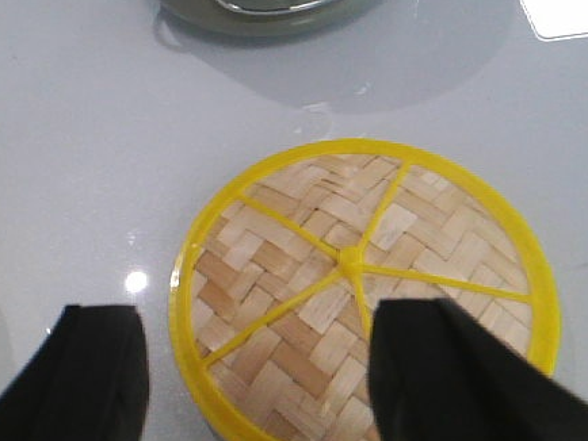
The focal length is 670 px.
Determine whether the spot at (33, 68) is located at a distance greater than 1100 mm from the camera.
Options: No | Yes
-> No
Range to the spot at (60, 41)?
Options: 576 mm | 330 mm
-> 576 mm
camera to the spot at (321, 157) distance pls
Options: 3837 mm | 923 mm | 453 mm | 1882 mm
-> 453 mm
